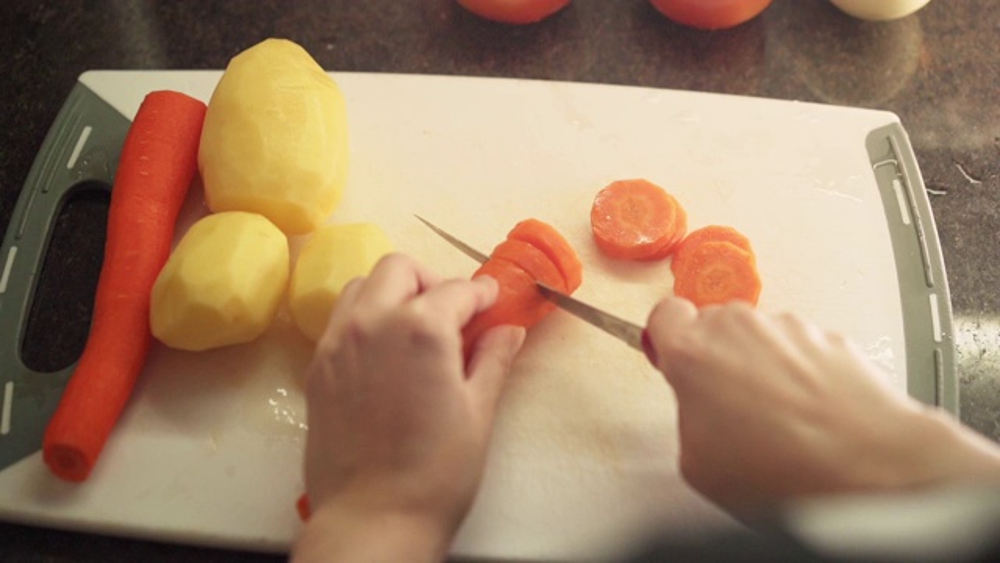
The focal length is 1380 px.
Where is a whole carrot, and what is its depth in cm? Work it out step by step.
Pixel: (127, 279)
Opposite edges: (71, 479), (177, 94)
Apparent size = sqrt((177 - 71)**2 + (479 - 94)**2) = 399 px
Physical size ~ 19.1 cm
Distance = focal length * physical size / apparent size = 1380 * 19.1 / 399 = 66.1 cm
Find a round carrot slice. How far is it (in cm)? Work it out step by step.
Pixel: (636, 221)
Opposite edges: (591, 215), (686, 227)
Apparent size = sqrt((686 - 591)**2 + (227 - 215)**2) = 96 px
Physical size ~ 4.7 cm
Distance = focal length * physical size / apparent size = 1380 * 4.7 / 96 = 67.6 cm
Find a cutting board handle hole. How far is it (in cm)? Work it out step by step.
Pixel: (67, 280)
Opposite edges: (44, 371), (94, 180)
Apparent size = sqrt((94 - 44)**2 + (371 - 180)**2) = 197 px
Physical size ~ 10.0 cm
Distance = focal length * physical size / apparent size = 1380 * 10.0 / 197 = 70.1 cm
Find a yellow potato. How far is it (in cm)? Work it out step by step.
Pixel: (275, 138)
Opposite edges: (269, 39), (285, 232)
Apparent size = sqrt((285 - 269)**2 + (232 - 39)**2) = 194 px
Physical size ~ 9.3 cm
Distance = focal length * physical size / apparent size = 1380 * 9.3 / 194 = 66.2 cm
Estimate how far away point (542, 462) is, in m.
0.63
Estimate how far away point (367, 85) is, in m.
0.74
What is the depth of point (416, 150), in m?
0.72
